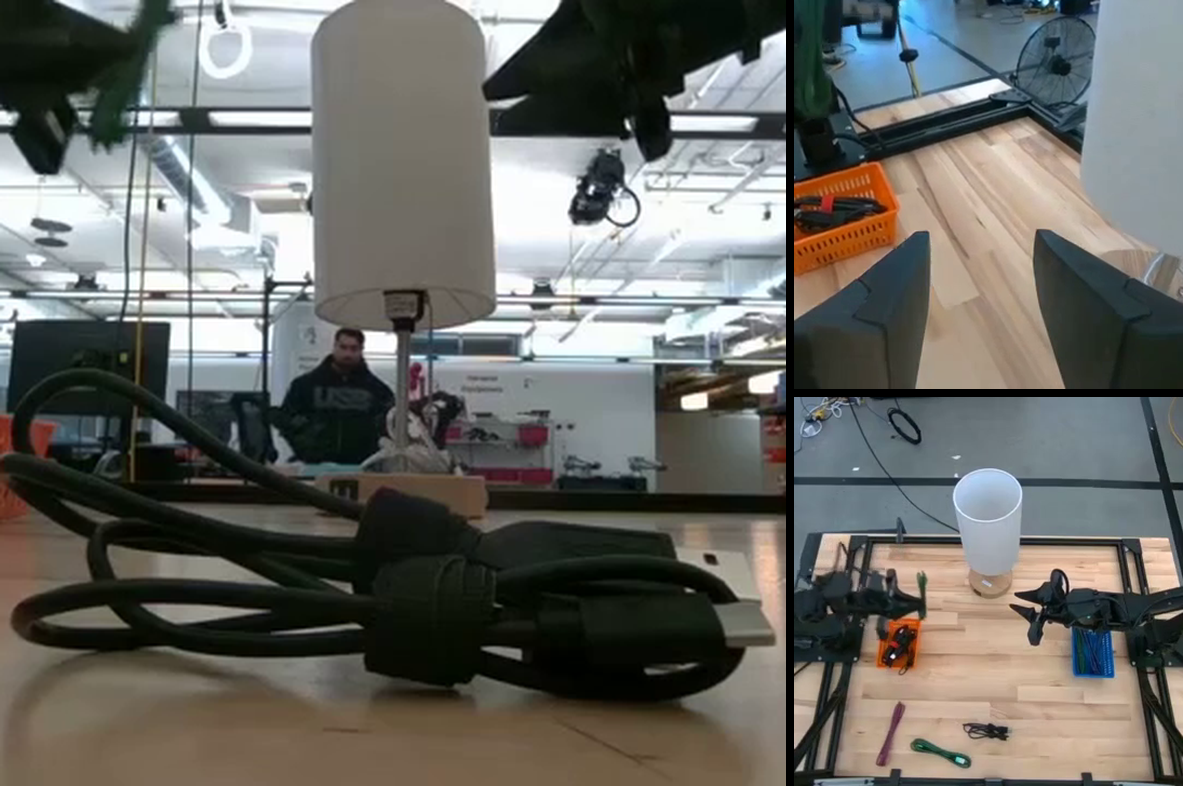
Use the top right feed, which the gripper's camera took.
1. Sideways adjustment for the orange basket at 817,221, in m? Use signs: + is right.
-0.166
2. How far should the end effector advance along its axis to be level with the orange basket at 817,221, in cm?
30.4
